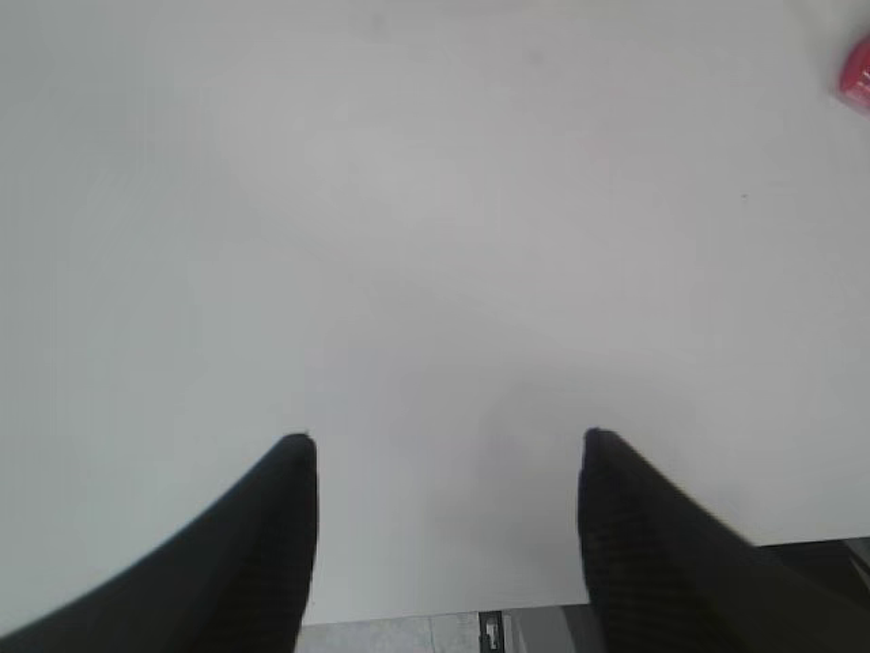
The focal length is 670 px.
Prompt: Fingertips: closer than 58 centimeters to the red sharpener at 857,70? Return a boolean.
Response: true

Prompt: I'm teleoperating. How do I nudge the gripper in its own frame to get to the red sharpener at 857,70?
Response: right by 19.6 centimeters, up by 6.2 centimeters and forward by 23.9 centimeters

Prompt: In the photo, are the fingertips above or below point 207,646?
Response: above

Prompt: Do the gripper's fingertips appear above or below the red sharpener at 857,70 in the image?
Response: below

